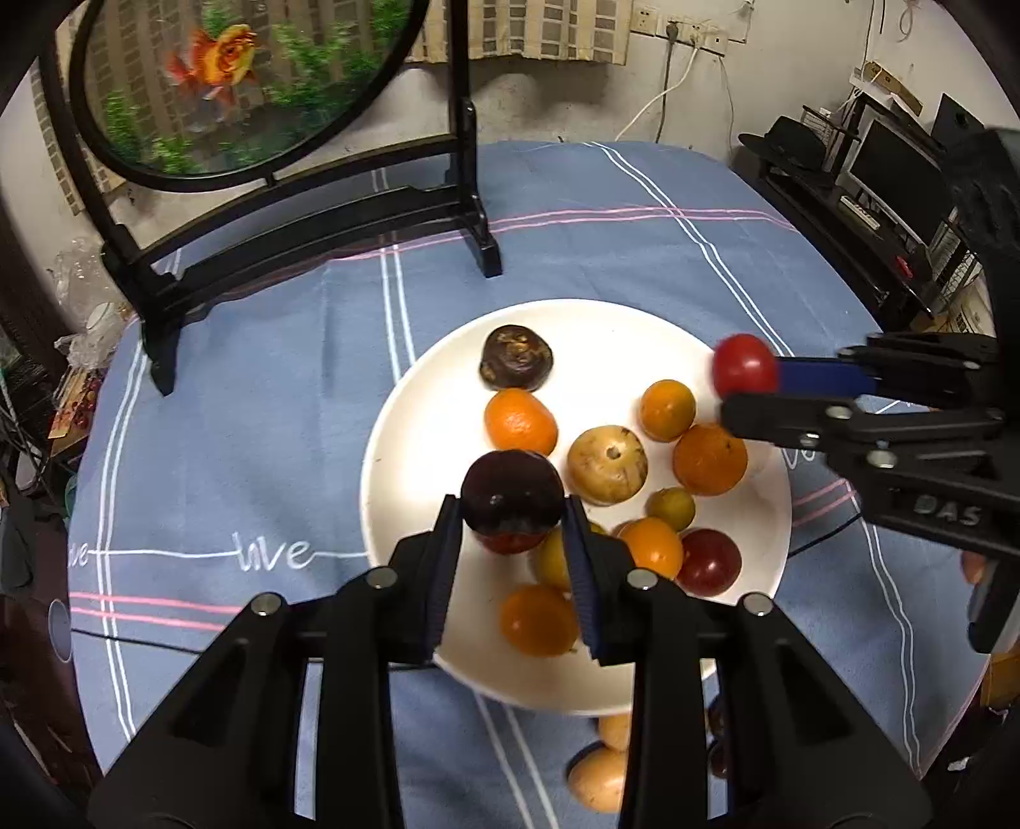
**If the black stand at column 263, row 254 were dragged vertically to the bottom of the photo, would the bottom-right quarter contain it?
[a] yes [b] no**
b

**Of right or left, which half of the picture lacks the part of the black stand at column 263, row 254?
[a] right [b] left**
a

